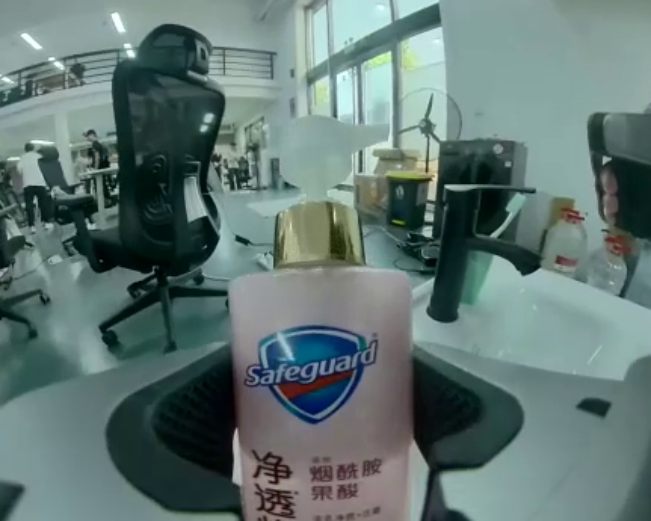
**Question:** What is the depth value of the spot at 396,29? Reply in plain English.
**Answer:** The estimated depth of the spot at 396,29 from the camera is 2.61 metres.

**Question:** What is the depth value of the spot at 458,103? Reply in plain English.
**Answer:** The estimated depth of the spot at 458,103 from the camera is 2.28 metres.

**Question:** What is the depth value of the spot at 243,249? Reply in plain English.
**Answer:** The estimated depth of the spot at 243,249 from the camera is 2.10 metres.

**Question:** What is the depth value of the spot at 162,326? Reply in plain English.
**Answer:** The estimated depth of the spot at 162,326 from the camera is 1.08 metres.

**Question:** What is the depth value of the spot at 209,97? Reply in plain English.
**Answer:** The estimated depth of the spot at 209,97 from the camera is 0.71 metres.

